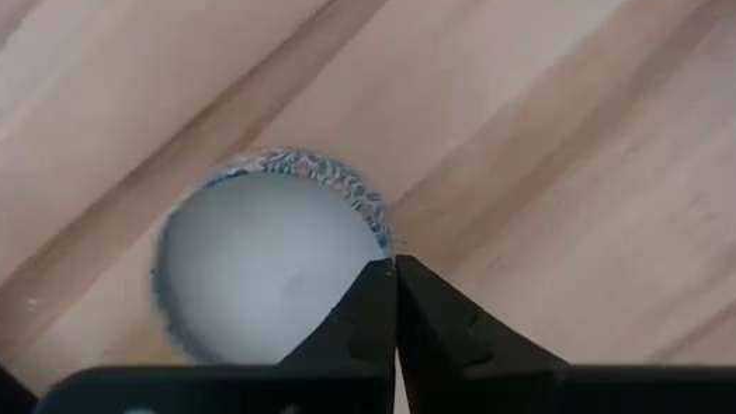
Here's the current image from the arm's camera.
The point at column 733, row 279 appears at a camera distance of 0.14 metres.
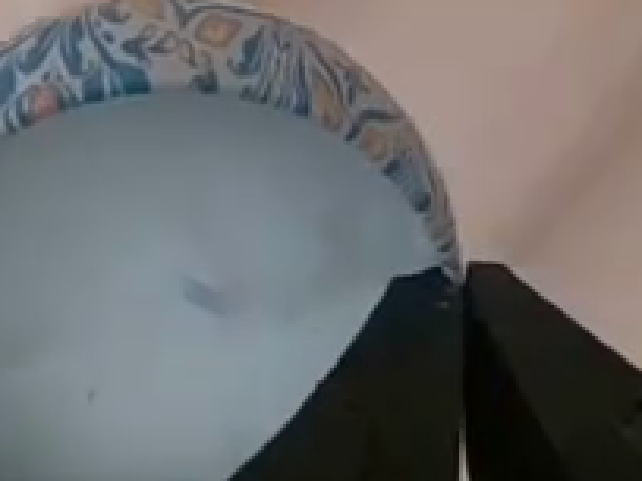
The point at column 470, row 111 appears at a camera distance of 0.18 metres.
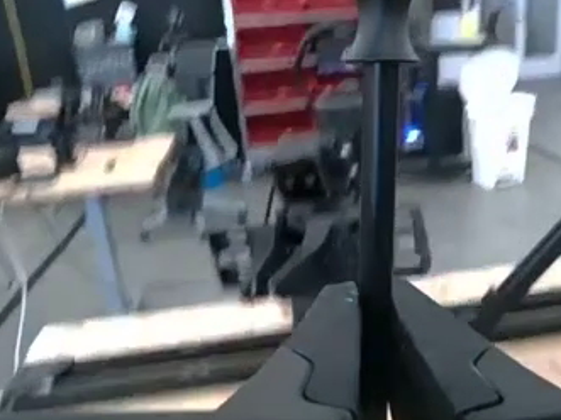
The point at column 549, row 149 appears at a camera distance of 3.69 metres.
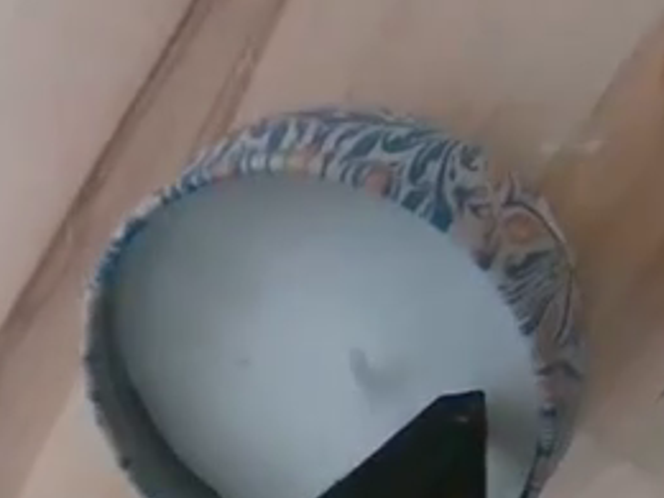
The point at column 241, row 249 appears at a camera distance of 0.12 metres.
